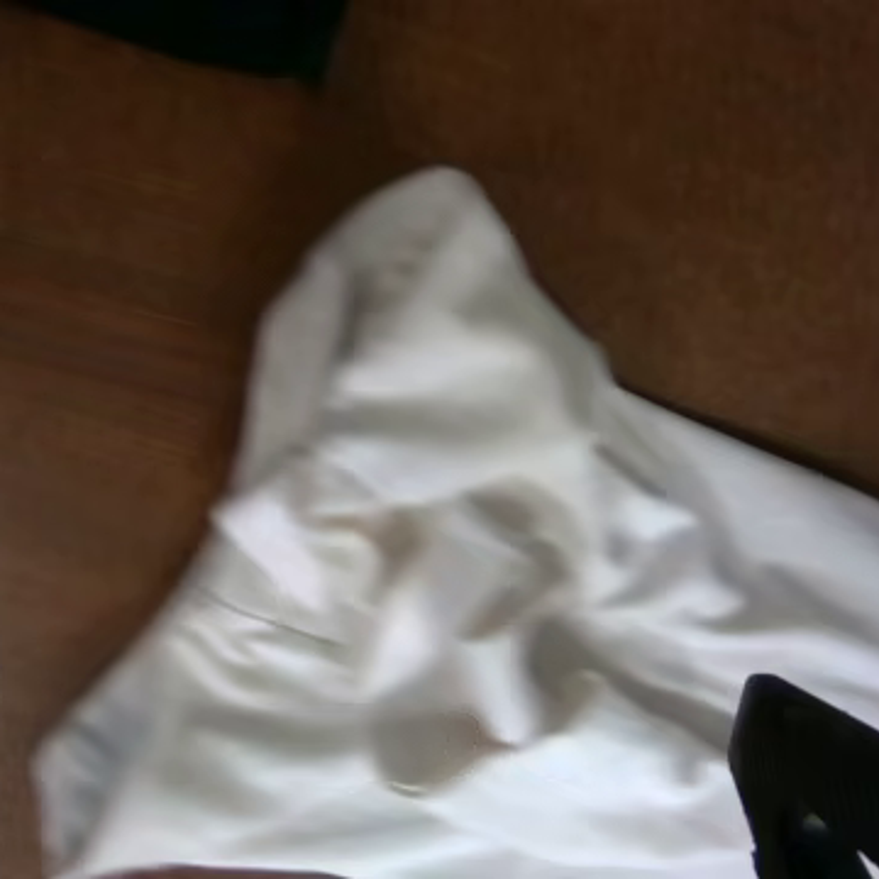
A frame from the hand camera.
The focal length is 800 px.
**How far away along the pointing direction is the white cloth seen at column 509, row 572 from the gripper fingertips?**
about 13.6 centimetres

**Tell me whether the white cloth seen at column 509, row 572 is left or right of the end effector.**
right

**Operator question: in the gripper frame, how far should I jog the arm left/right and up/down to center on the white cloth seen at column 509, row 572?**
right: 4.9 centimetres, down: 7.4 centimetres

